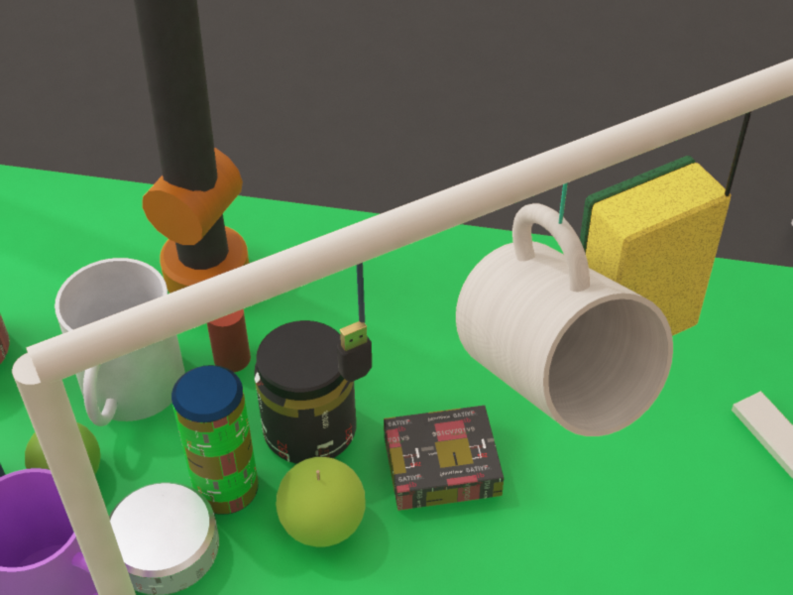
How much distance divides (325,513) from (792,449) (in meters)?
0.393

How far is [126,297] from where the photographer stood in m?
1.061

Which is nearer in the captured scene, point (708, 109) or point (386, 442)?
point (708, 109)

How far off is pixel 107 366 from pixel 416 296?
0.301 metres

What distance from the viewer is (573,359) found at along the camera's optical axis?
0.684 metres

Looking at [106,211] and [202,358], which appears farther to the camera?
[106,211]

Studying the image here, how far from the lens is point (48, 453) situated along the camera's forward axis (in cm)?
52.3

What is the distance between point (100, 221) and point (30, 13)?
1967mm

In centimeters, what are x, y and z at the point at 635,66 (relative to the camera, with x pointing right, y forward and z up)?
(55.4, 282.3, 53.4)

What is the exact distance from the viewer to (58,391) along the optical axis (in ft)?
1.634

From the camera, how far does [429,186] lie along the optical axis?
255.8 centimetres

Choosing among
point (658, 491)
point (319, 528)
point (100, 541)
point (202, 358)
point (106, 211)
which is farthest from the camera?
point (106, 211)

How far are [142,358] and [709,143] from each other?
1909 millimetres

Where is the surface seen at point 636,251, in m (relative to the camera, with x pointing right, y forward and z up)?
(0.128, 0.647, 0.024)

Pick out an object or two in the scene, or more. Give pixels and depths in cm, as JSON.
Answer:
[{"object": "sponge", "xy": [658, 236], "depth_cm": 64.8}, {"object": "jar", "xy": [303, 393], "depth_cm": 94.3}]

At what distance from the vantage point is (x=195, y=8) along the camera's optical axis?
92.6 cm

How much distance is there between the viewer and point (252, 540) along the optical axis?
97.0 centimetres

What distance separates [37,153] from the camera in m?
2.638
